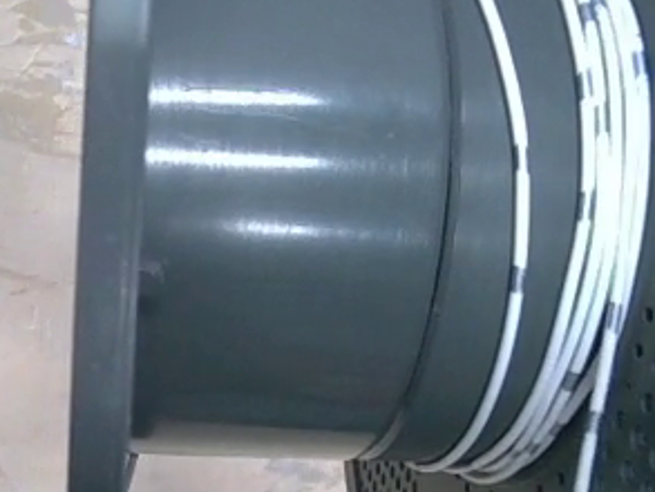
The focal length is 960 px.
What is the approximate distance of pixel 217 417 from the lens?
0.124 meters

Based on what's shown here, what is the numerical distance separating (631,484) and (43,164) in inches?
13.06

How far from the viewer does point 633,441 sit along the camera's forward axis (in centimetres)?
11.7

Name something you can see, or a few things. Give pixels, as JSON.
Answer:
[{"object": "thin white cable", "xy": [602, 200]}]

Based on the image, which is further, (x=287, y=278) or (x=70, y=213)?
(x=70, y=213)

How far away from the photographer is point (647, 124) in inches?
4.78

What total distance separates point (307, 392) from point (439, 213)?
2.7 centimetres

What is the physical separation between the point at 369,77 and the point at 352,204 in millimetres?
15

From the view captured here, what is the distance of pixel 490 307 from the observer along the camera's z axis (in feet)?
0.382

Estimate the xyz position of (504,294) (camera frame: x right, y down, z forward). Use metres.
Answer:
(0.020, 0.006, 0.116)

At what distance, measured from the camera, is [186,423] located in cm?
12.4

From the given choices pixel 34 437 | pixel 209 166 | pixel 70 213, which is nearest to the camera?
pixel 209 166

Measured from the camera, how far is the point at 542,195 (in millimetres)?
117

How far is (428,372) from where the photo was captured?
12.0cm

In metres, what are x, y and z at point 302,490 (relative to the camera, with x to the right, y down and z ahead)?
(-0.012, 0.112, 0.437)

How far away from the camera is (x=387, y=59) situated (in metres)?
0.117
